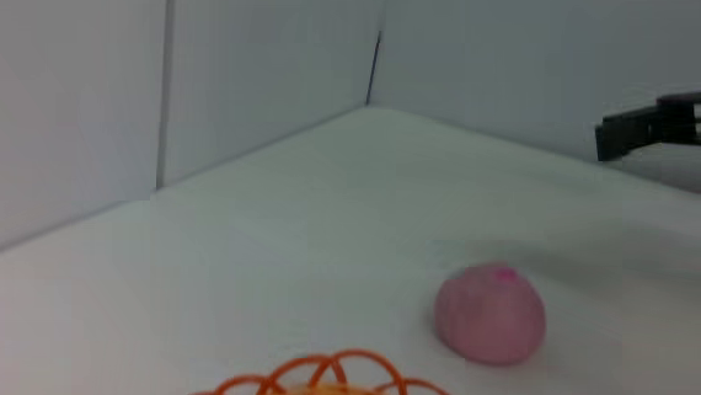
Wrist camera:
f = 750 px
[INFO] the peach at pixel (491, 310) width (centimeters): 6.5
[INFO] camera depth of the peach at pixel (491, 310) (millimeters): 436
